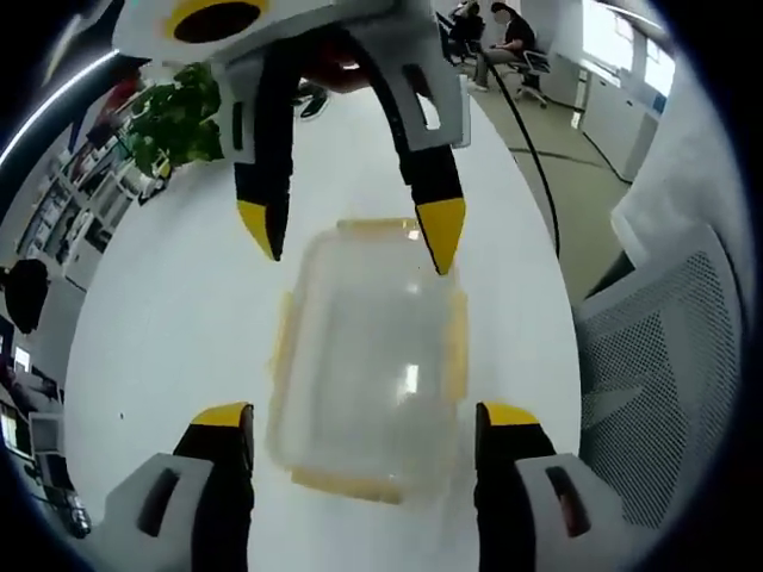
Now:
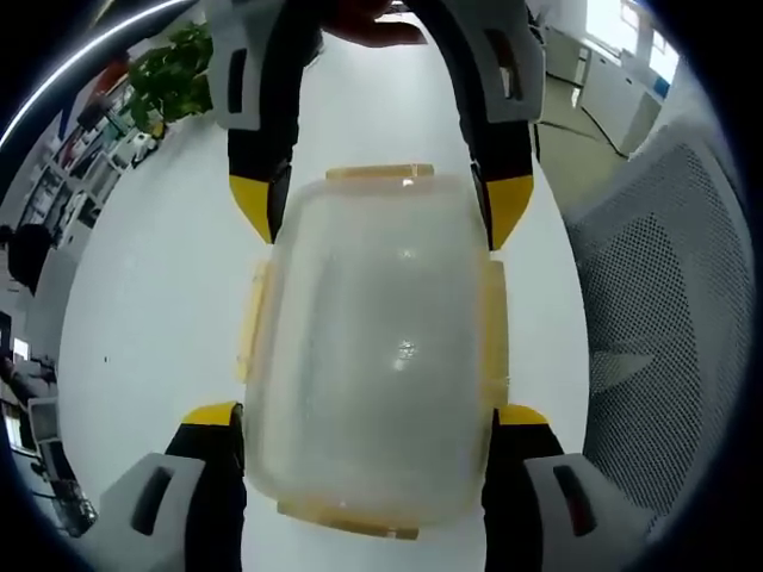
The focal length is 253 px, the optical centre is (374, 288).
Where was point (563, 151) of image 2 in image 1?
[567, 184]
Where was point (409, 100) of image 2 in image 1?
hidden
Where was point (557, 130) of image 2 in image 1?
[560, 161]
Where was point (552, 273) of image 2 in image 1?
[557, 379]
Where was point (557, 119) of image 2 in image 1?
[560, 149]
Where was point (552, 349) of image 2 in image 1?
hidden
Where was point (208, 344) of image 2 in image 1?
hidden
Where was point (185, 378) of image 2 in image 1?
hidden
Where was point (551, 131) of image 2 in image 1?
[555, 163]
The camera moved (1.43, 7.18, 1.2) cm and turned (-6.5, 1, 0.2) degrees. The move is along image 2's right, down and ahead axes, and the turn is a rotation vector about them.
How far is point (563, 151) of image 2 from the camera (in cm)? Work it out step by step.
Same point in image 1: (567, 184)
Lens distortion: too large to triangulate
Depth by eye ~ 115.0 cm
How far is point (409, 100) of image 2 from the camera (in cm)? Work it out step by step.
Same point in image 1: hidden, so can't triangulate
Depth by eye ~ 27.6 cm
